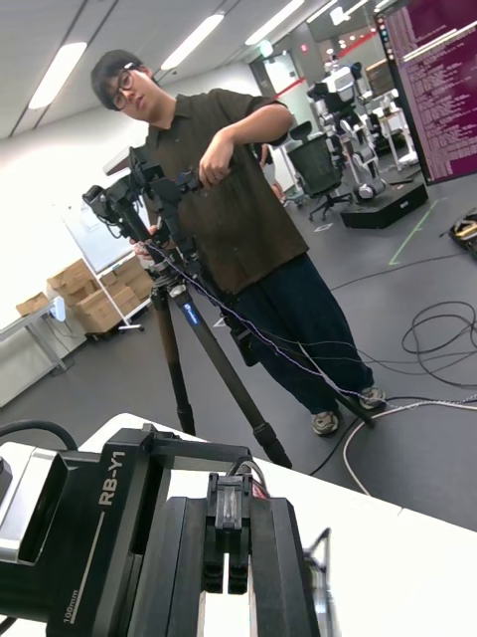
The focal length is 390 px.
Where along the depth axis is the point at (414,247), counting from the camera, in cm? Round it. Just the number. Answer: 301
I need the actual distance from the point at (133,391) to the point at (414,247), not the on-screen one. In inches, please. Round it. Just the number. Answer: 98
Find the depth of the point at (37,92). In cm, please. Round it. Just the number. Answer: 401
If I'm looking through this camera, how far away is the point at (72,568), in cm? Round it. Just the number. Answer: 19
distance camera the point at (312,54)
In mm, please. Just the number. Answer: 5610
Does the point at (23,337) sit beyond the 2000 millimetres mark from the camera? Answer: yes
